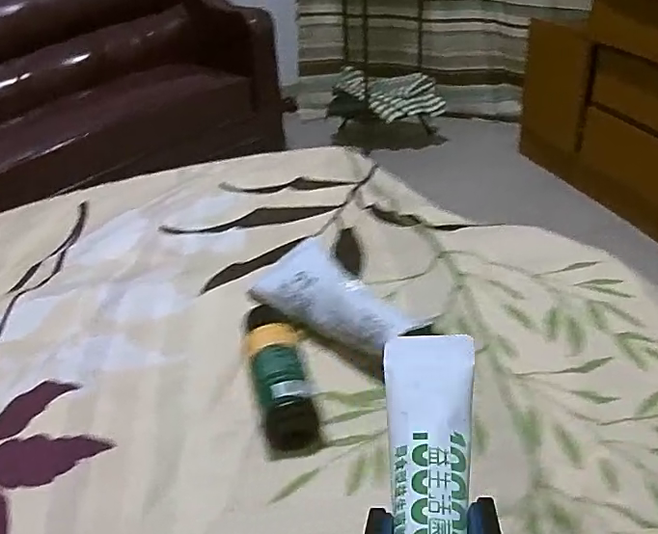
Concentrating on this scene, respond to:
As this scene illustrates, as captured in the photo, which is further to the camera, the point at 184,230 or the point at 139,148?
the point at 139,148

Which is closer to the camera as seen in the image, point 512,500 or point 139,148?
point 512,500

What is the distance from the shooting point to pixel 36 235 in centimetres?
43.1

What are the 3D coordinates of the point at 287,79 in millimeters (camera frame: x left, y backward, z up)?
(190, -2418, 793)

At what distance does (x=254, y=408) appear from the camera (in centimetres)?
23.2

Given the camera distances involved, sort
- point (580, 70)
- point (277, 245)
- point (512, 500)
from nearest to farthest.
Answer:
point (512, 500), point (277, 245), point (580, 70)

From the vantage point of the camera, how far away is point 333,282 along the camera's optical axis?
0.26m

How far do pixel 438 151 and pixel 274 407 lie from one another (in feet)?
6.25

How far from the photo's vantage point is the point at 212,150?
71.58 inches

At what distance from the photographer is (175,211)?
0.42 m

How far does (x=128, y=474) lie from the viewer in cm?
20.7

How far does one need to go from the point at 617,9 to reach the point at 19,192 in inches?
63.91

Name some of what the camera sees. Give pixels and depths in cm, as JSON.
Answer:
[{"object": "flowered bed", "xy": [34, 349], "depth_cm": 27.7}, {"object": "white tube", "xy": [323, 302], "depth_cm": 25.4}, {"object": "green bottle", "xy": [282, 383], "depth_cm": 21.2}]

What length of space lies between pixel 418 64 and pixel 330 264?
198.9 centimetres

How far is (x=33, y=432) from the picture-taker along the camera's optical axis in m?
0.23

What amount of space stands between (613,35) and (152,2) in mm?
1585

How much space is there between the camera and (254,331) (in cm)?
24.5

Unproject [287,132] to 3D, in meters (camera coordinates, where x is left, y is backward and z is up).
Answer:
(0.168, -2.273, 0.526)
